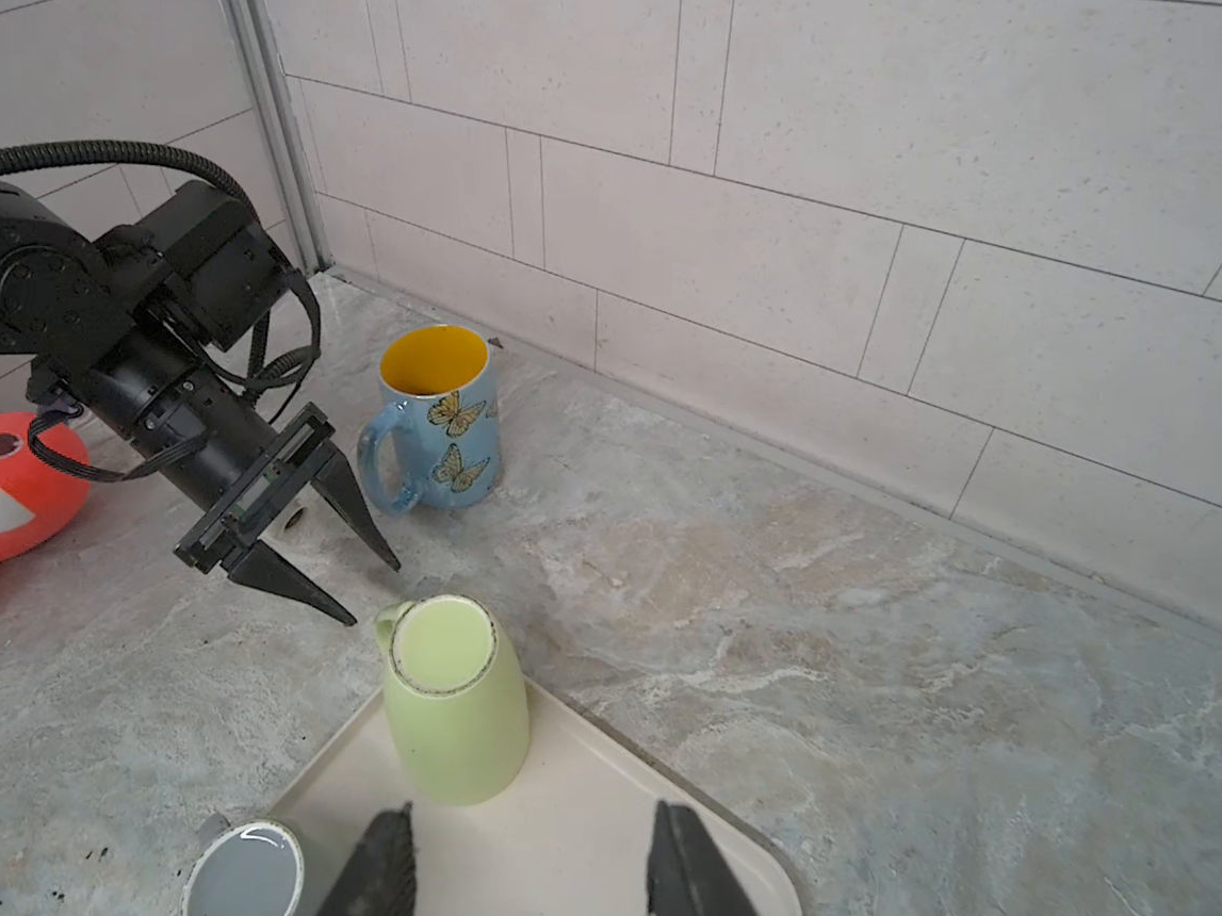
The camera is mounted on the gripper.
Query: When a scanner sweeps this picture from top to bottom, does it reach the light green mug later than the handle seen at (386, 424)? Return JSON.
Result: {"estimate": "yes"}
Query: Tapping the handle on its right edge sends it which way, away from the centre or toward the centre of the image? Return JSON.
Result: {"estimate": "away from the centre"}
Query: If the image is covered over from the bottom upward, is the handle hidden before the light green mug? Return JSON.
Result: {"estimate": "no"}
